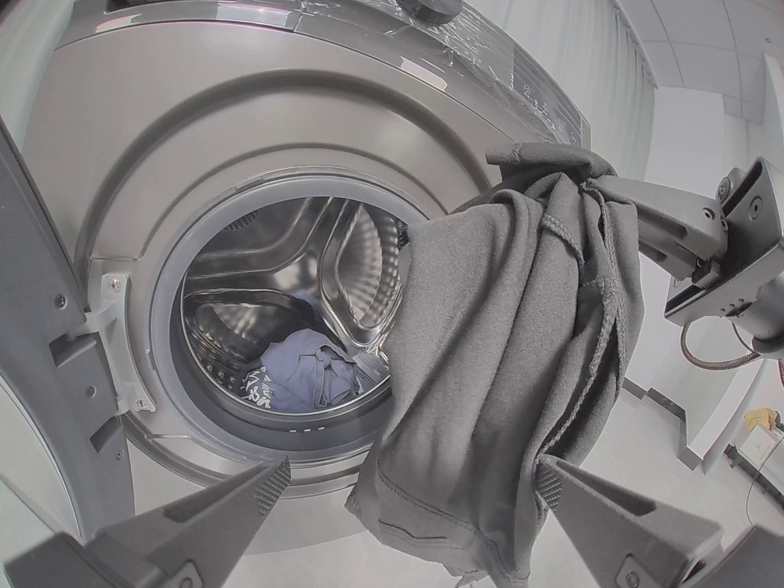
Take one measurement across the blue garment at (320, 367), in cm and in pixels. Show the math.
Actual span ≈ 15.2 cm
Opposite edges: (269, 379), (352, 360)
Apparent span = √((352 − 269)² + (379 − 360)²) = 85 px
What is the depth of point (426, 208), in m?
0.214
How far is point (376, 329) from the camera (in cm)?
60.9
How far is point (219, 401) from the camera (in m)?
0.256
